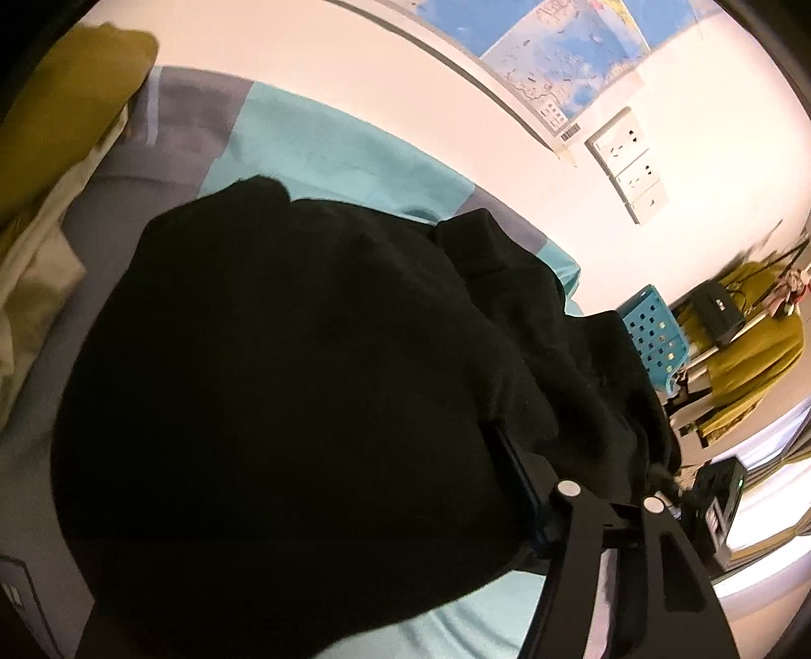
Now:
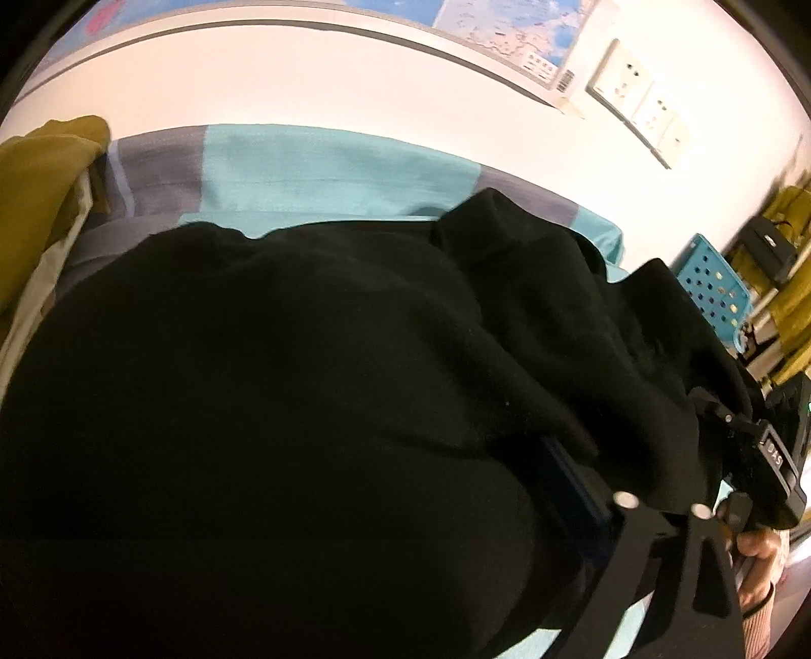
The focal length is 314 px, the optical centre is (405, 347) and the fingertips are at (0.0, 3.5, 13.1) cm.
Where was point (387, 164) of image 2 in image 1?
[401, 165]
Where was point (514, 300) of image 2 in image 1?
[501, 310]
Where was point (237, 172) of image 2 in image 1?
[269, 134]
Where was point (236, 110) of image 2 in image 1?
[282, 75]
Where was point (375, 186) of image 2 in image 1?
[384, 181]
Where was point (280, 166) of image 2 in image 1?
[312, 141]
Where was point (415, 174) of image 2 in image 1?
[420, 180]
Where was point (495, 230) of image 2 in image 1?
[490, 249]
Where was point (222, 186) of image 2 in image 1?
[250, 143]
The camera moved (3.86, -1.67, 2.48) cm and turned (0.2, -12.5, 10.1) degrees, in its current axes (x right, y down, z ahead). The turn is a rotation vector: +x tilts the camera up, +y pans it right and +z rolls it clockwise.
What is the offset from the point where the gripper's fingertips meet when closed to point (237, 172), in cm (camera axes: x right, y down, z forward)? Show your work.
Match in image 1: (269, 134)
Lens distortion: significant, but it mostly cancels in the depth
Without the rotation = (269, 134) rotated by (-0.2, 12.5, -10.1) degrees = (313, 171)
Shift in x = 313 − 237 = 76 px
Pixels from centre = 313 − 405 = -92 px
Depth = (focal length × move right − pixels from centre × move ahead) / shift = (314 × 3.86 − (-92) × 2.48) / 76 = (1212.04 − (-228.16)) / 76 = 1440.2 / 76 = 18.9 cm
Right of the camera ≈ -12.9 cm
Down from the camera ≈ -13.5 cm
Offset = (right, down, depth) − fingertips = (-12.9, -13.5, 18.9) − (0.0, 3.5, 13.1) = (-12.9, -17.0, 5.8) cm
If I closed now, would that point be between the fingertips? no
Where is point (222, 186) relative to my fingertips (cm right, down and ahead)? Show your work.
Match in image 1: (250, 143)
Lens distortion: significant, but it mostly cancels in the depth
Without the rotation = (250, 143) rotated by (-0.2, 12.5, -10.1) degrees = (299, 184)
Shift in x = 299 − 222 = 77 px
Pixels from centre = 299 − 405 = -106 px
Depth = (focal length × move right − pixels from centre × move ahead) / shift = (314 × 3.86 − (-106) × 2.48) / 77 = (1212.04 − (-262.88)) / 77 = 1474.92 / 77 = 19.2 cm
Right of the camera ≈ -14.3 cm
Down from the camera ≈ -12.6 cm
Offset = (right, down, depth) − fingertips = (-14.3, -12.6, 19.2) − (0.0, 3.5, 13.1) = (-14.3, -16.1, 6.1) cm
If I closed now, would that point be between the fingertips? no
